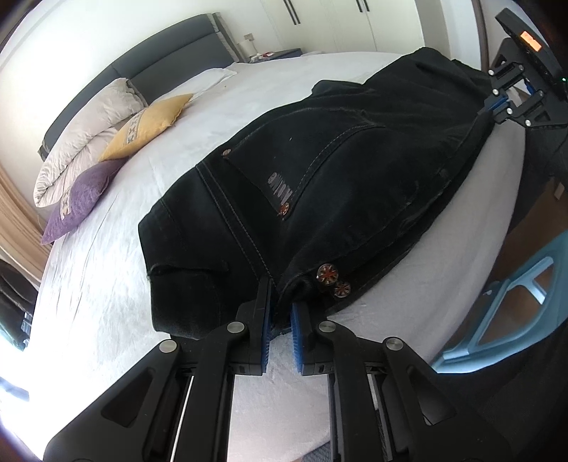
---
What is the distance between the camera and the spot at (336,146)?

Its depth is about 5.9 in.

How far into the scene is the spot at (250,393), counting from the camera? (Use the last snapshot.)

4.5 in or so.

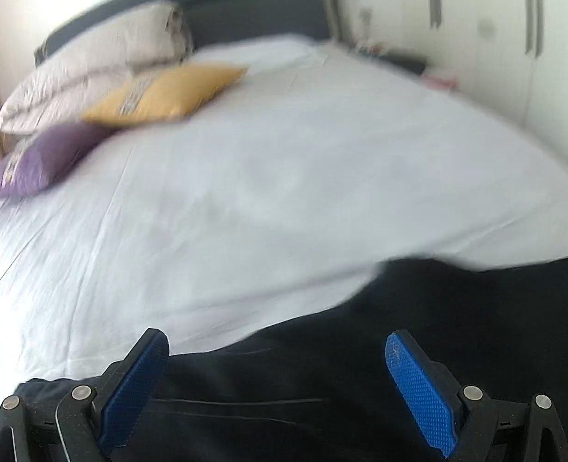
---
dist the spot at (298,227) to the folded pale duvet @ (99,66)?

It comes to 49.5 in.

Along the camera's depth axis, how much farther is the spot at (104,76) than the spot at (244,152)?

Close to 19.7 in.

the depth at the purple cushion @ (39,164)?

Depth: 20.0 in.

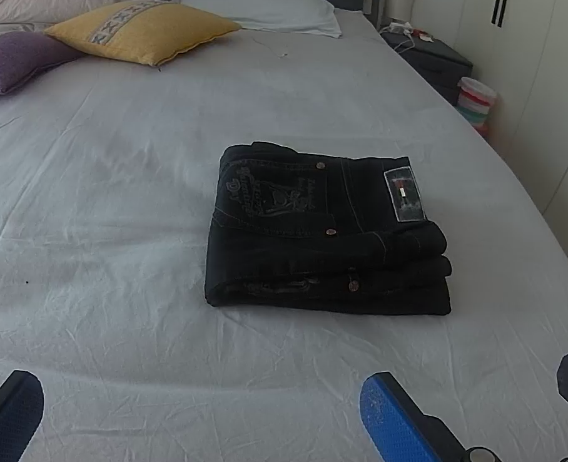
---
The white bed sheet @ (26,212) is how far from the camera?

Estimated at 15.1 in.

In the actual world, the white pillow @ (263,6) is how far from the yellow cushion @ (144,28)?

Around 29.2 in, point to point.

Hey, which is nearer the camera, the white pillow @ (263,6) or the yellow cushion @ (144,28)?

The yellow cushion, by the look of it.

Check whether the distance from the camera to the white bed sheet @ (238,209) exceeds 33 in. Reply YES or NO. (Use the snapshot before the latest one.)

NO

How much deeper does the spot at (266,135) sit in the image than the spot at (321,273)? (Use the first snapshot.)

Estimated 3.4 in.

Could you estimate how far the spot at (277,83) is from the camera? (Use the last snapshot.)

30.7 in or so.

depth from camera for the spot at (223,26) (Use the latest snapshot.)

The camera is 39.8 in from the spot at (223,26).

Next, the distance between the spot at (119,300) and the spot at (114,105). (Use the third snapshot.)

Around 18.0 in.

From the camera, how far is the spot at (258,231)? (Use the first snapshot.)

Roughly 6.1 in.

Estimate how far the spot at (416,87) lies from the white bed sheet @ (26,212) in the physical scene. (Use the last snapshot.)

~37.0 in

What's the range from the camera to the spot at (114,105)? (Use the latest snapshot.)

Close to 24.7 in.

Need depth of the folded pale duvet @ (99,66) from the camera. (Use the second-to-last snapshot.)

Close to 35.7 in.

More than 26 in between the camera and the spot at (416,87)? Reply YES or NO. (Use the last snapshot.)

YES

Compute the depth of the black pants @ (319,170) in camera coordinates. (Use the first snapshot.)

The black pants @ (319,170) sit about 5.9 in away.

